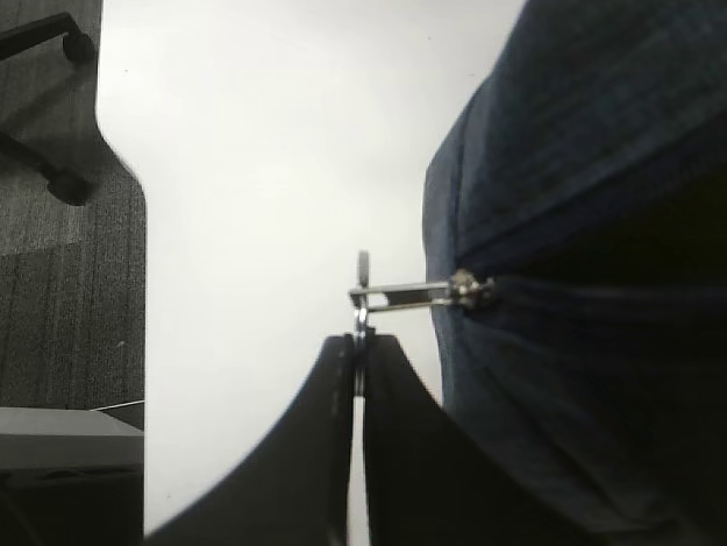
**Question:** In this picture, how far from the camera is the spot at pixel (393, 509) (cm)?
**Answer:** About 6.4 cm

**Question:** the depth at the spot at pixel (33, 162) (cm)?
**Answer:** About 113.1 cm

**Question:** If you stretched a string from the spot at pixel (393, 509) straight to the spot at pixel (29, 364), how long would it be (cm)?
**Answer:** About 112.9 cm

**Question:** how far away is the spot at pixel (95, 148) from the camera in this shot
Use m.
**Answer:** About 1.226 m

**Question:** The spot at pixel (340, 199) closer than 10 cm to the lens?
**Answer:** No

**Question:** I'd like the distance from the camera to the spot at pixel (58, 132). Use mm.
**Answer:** About 1255 mm

